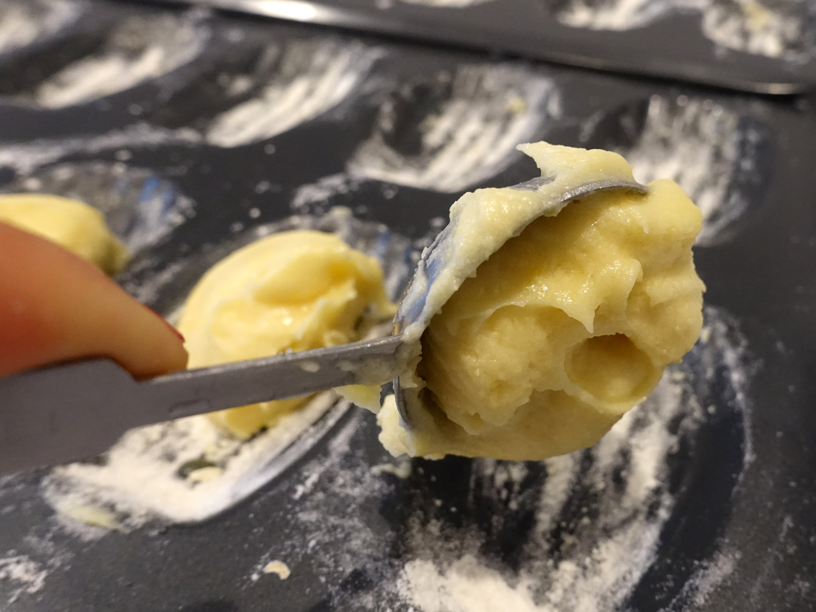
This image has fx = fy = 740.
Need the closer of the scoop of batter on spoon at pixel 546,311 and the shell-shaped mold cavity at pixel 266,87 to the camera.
the scoop of batter on spoon
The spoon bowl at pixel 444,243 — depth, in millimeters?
~84 mm
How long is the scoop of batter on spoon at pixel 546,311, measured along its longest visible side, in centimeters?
~4.7 cm
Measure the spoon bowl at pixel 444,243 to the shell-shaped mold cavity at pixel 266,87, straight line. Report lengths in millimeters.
~126 mm
